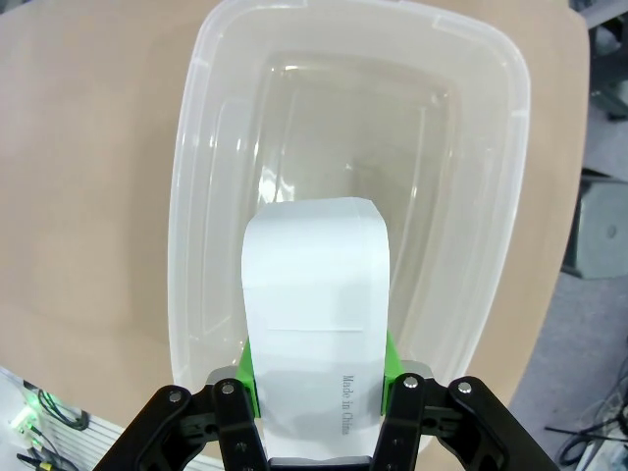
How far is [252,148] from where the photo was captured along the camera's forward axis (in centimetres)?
30.6

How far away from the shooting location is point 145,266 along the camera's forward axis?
1.145 ft

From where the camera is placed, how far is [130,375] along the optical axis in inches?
15.48

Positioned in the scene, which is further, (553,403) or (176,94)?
(553,403)

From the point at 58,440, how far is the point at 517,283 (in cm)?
107.5

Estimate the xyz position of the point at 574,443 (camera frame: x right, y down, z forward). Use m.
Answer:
(1.431, 1.104, 1.362)

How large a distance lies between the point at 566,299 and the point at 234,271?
1.40 meters

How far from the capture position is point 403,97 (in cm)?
28.0

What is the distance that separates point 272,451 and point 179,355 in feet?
0.50

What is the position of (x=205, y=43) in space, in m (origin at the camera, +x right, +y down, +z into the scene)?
(-0.068, -0.124, 0.192)

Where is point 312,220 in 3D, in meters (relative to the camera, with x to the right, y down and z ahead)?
(-0.001, -0.007, 0.108)

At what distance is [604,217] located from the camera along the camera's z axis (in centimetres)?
71.8

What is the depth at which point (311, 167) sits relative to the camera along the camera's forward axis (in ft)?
1.00

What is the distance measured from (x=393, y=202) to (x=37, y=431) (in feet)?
3.24

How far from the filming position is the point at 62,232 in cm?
35.4

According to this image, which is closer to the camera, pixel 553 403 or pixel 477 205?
pixel 477 205

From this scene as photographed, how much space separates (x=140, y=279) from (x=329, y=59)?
0.952 ft

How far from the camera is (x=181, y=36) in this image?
0.29 m

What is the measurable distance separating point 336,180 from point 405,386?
0.733 ft

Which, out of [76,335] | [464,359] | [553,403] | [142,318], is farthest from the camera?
[553,403]

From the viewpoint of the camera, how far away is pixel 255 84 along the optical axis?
290mm

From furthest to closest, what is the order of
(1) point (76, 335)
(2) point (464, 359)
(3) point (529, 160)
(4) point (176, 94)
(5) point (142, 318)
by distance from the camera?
1. (1) point (76, 335)
2. (5) point (142, 318)
3. (4) point (176, 94)
4. (3) point (529, 160)
5. (2) point (464, 359)

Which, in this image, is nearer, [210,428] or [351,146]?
[210,428]
